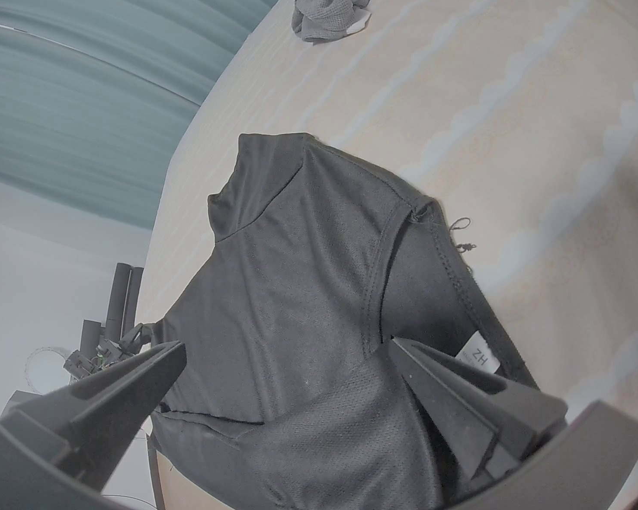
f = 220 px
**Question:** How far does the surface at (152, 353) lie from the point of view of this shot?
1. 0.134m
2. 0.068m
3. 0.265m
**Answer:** 2

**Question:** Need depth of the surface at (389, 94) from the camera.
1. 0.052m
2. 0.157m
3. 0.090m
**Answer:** 2

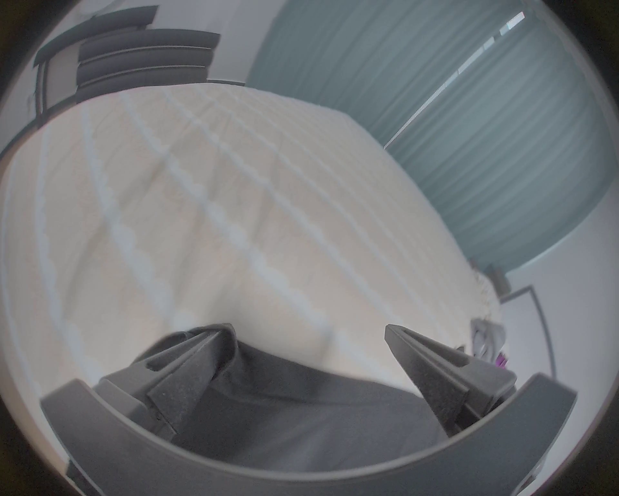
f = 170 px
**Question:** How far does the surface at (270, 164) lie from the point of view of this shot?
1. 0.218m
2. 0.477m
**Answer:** 1

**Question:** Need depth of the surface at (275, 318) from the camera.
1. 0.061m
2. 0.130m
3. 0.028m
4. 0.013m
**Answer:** 2

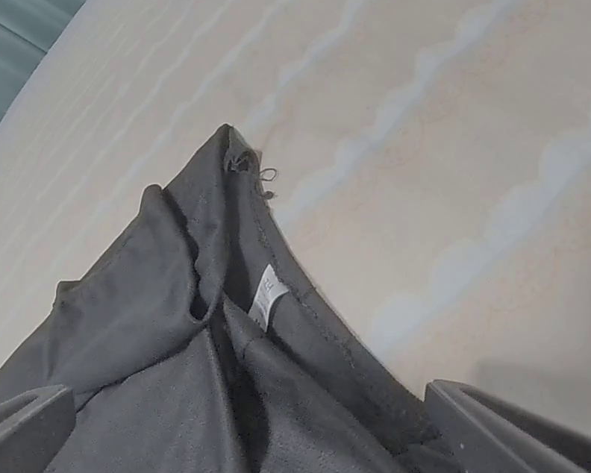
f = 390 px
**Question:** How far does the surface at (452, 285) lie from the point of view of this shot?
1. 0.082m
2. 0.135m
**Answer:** 2

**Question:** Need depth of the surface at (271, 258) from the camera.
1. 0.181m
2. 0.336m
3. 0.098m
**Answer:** 1

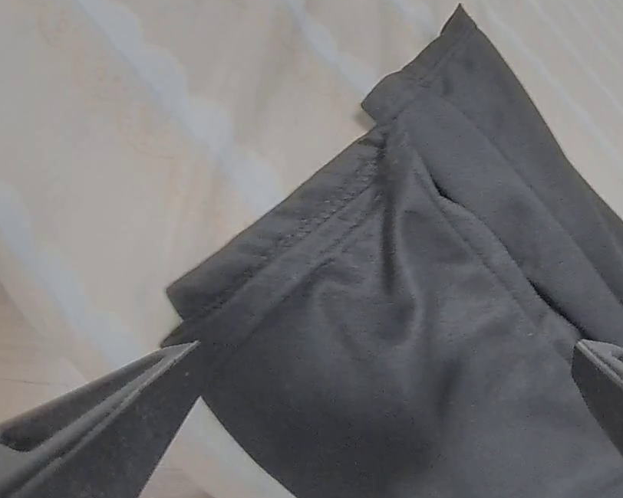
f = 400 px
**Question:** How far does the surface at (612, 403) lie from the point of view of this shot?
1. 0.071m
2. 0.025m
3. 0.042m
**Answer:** 1

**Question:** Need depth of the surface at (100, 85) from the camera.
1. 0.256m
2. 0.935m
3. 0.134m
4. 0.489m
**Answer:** 3

